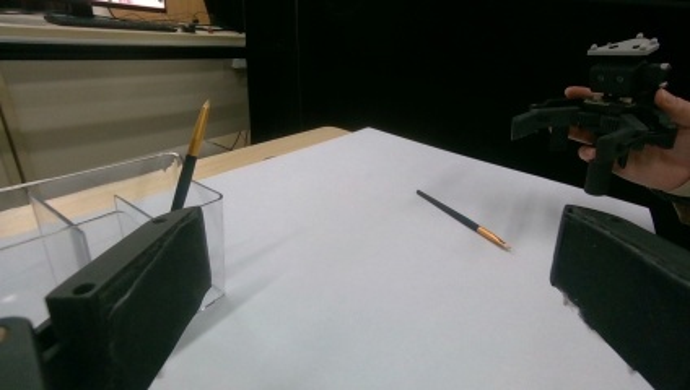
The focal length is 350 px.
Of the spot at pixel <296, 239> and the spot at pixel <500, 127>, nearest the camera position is the spot at pixel <296, 239>.
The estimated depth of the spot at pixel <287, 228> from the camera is 37 cm.
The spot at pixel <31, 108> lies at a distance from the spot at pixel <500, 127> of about 159 cm.
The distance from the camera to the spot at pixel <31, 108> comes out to 118 cm.
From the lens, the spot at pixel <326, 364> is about 23 cm away.
